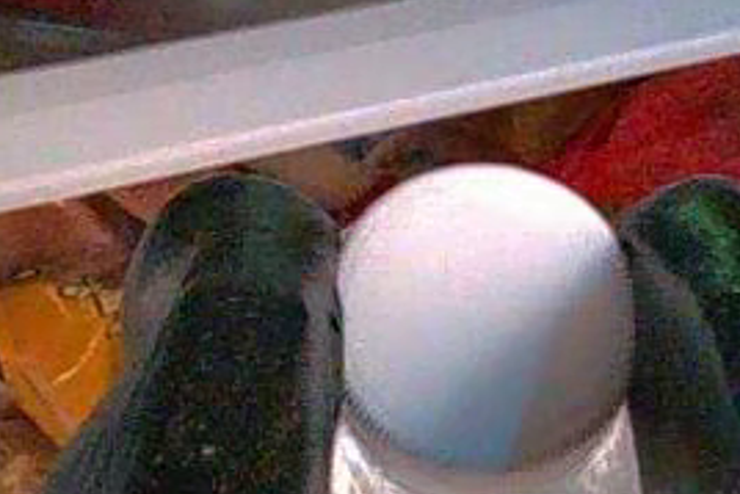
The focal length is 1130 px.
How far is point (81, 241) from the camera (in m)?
0.394
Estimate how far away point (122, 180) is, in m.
0.265
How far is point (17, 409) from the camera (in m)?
0.390
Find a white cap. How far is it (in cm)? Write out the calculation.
Position in the image: (484, 280)
Edge pixels: (485, 166), (485, 473)
Span in pixels = 473 - 166 = 307 px
Real span ≈ 2.6 cm
Distance from the camera = focal length * real span / span in pixels = 1130 * 2.6 / 307 = 9.6 cm
